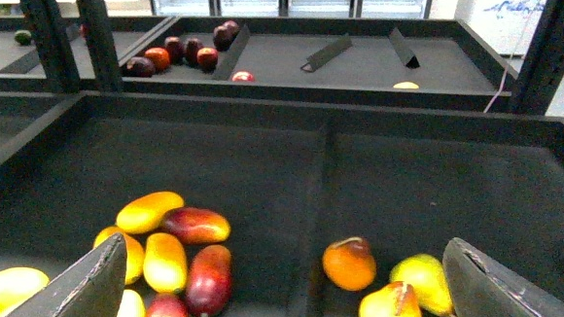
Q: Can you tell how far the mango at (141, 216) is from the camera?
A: It's roughly 66.7 cm from the lens.
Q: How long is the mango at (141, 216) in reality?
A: Maybe 12.0 cm.
